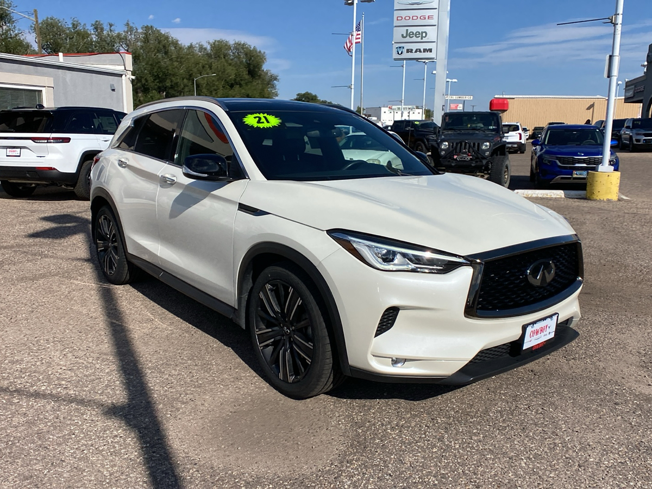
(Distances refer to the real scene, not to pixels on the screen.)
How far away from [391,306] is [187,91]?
234ft

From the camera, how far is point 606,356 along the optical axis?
3.99m

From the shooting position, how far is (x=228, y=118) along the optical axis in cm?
406

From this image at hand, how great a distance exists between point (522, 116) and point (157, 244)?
74.5 metres

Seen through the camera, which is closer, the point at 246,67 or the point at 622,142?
the point at 622,142

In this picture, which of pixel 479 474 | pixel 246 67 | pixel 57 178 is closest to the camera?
pixel 479 474

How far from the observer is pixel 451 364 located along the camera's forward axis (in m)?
2.86

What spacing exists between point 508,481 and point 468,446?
1.03 feet

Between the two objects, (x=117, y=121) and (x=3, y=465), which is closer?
(x=3, y=465)

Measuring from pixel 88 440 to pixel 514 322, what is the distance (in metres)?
2.24

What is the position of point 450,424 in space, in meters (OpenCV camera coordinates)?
(0.67, 0.97, 3.14)

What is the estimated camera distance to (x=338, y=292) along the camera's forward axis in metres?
2.91

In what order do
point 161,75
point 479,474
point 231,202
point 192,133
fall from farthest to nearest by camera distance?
point 161,75, point 192,133, point 231,202, point 479,474

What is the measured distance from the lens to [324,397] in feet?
11.4

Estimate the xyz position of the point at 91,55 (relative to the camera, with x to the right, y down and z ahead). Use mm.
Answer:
(-9230, -7435, 23673)

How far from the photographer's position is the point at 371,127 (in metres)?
4.87

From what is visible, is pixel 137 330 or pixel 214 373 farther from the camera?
pixel 137 330

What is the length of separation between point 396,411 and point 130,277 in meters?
3.30

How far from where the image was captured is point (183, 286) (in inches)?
171

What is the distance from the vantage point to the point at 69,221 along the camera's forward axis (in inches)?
364

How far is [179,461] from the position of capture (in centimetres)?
286

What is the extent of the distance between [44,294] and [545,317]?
4469 mm

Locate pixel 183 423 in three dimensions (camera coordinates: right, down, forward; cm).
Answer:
(-76, 97, 321)
